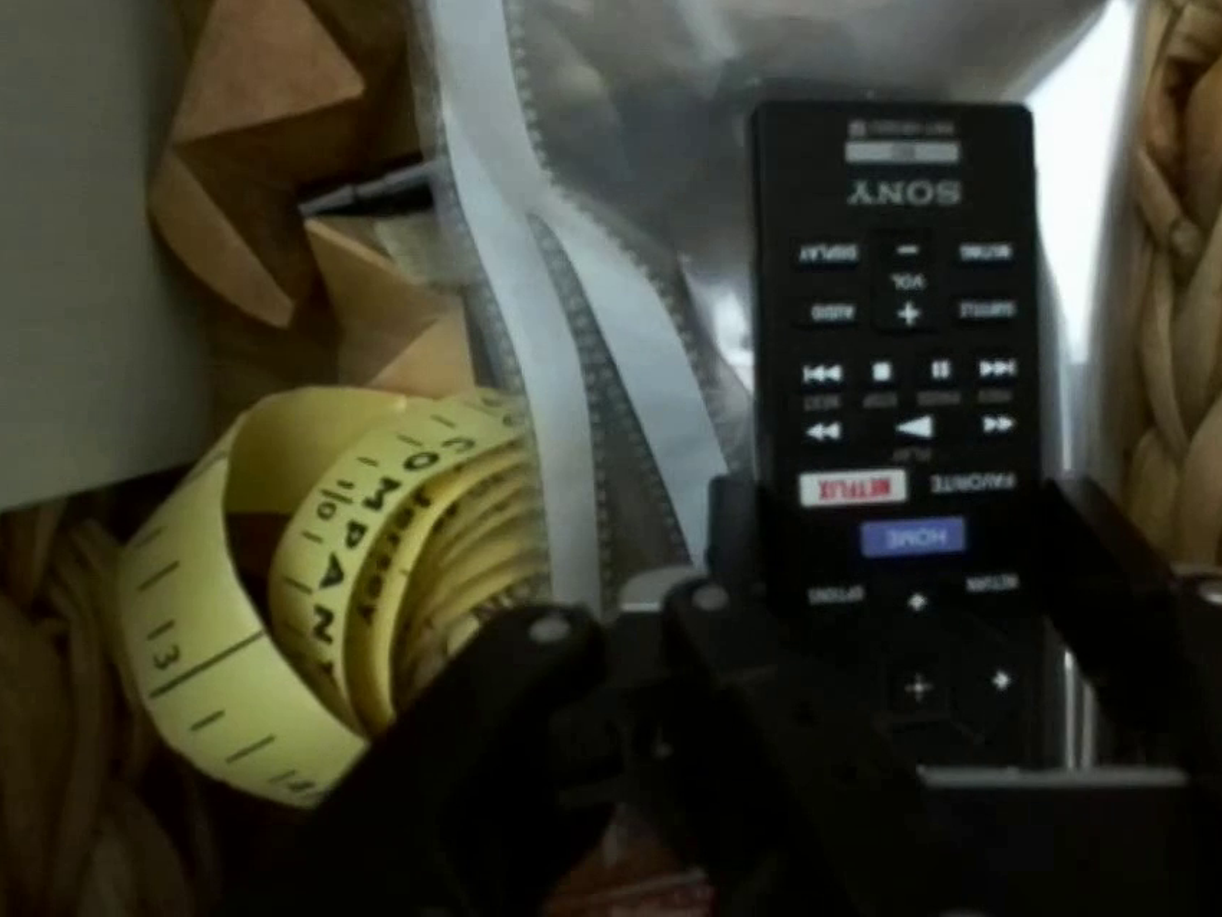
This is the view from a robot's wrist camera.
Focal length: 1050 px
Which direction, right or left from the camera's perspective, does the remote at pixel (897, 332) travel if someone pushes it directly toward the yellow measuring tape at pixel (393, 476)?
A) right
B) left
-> B
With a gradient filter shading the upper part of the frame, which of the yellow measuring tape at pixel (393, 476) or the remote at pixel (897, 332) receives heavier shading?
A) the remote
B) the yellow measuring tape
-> A
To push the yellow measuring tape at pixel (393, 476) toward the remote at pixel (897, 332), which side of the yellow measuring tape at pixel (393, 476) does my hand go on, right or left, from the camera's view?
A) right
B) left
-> B
